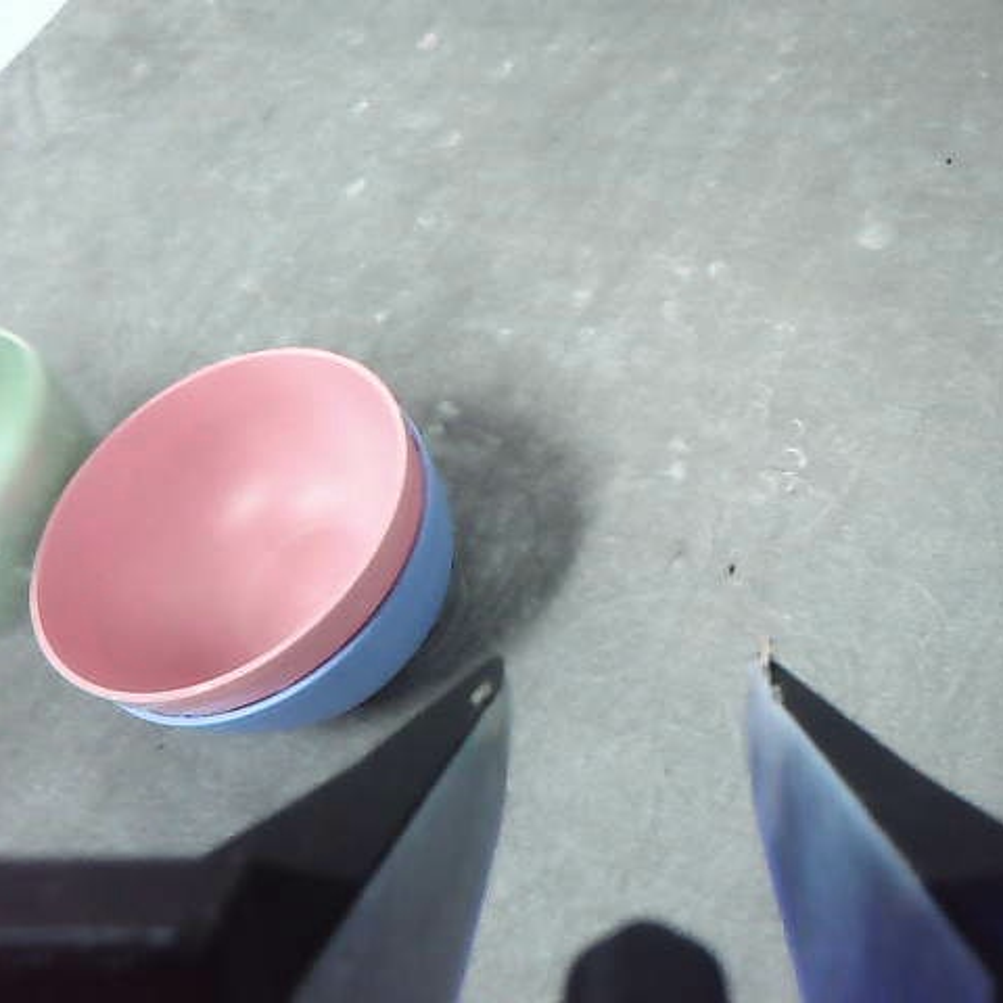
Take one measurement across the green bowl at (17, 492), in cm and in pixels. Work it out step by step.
Physical size: about 13.6 cm
Edges: (18, 339), (18, 617)
Size in pixels = 617 - 339 = 278 px
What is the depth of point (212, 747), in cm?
40.1
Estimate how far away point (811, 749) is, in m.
0.10
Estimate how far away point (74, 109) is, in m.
0.73
